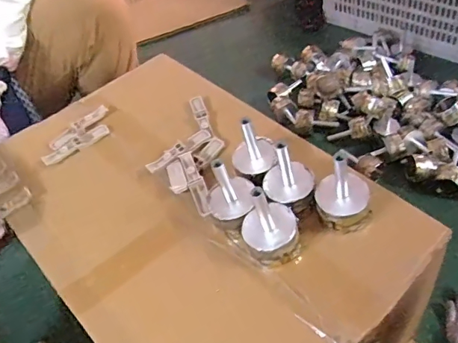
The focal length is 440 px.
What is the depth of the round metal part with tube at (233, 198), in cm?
51.2
